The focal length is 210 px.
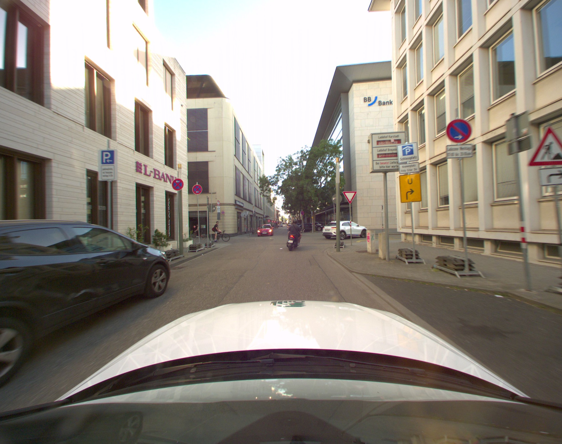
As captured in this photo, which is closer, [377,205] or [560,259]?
[560,259]

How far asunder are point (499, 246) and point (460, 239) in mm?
1394

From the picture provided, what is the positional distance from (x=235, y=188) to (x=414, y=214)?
2317 centimetres

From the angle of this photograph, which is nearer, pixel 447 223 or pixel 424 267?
pixel 424 267

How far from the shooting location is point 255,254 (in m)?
9.94

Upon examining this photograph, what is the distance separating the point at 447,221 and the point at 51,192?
47.4 ft

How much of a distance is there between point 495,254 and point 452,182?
306cm

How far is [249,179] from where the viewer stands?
133 feet

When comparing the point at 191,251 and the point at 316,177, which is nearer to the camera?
the point at 191,251

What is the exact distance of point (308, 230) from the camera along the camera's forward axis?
34.9 meters

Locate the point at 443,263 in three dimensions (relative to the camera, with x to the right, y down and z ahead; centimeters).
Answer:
(425, 113, 565)

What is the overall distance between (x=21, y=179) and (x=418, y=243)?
50.6 ft

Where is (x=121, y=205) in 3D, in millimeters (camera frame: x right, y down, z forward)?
(-7037, -651, 9038)

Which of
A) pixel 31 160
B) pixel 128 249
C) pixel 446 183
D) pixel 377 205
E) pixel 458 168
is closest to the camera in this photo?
pixel 128 249

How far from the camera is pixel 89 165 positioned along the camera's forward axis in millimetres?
7582

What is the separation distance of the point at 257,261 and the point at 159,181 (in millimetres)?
7942

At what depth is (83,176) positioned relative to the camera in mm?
7399

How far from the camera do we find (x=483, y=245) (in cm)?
733

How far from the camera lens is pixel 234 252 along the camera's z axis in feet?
36.4

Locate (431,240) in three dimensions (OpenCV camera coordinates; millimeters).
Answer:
(7155, 976, 10275)

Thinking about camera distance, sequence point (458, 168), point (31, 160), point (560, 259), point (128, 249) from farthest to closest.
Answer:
point (458, 168) > point (31, 160) > point (560, 259) > point (128, 249)

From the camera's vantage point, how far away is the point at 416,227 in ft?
35.6

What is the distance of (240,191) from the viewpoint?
31.8m
